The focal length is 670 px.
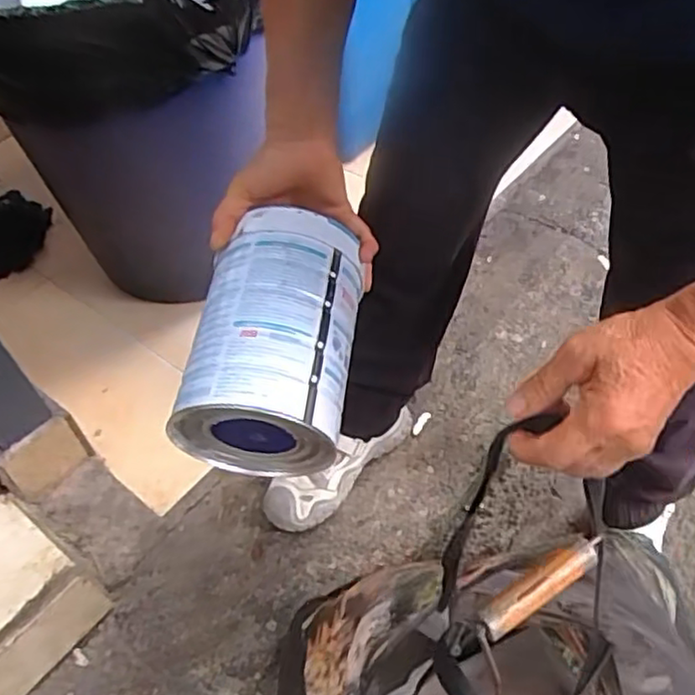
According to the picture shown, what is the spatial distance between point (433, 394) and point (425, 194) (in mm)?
445

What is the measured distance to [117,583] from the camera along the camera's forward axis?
92.4cm

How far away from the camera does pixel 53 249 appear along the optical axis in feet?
4.287

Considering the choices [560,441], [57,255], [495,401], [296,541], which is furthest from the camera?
[57,255]

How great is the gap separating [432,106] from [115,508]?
700 millimetres

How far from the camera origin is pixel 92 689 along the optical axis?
33.21 inches

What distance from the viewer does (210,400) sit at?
47.9 cm

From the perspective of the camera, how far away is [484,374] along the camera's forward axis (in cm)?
106.8

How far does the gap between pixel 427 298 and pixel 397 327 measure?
0.157ft

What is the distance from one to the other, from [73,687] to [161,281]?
0.632 metres

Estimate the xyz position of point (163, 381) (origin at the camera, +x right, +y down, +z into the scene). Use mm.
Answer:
(-294, 52, 1119)

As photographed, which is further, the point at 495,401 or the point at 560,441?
the point at 495,401

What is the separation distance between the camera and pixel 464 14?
568 millimetres

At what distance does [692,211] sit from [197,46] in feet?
2.063

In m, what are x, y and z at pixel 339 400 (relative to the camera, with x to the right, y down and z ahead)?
(-0.005, 0.039, 0.518)

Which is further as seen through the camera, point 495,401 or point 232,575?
point 495,401

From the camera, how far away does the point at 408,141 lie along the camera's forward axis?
25.61 inches

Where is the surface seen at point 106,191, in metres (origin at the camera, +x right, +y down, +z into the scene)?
(-0.372, -0.248, 1.067)

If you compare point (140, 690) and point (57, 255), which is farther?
point (57, 255)

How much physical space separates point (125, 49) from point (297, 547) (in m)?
0.661

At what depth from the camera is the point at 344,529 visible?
93.0cm

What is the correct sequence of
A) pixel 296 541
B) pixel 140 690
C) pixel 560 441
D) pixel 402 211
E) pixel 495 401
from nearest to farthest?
pixel 560 441 < pixel 402 211 < pixel 140 690 < pixel 296 541 < pixel 495 401

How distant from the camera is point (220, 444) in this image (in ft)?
1.715
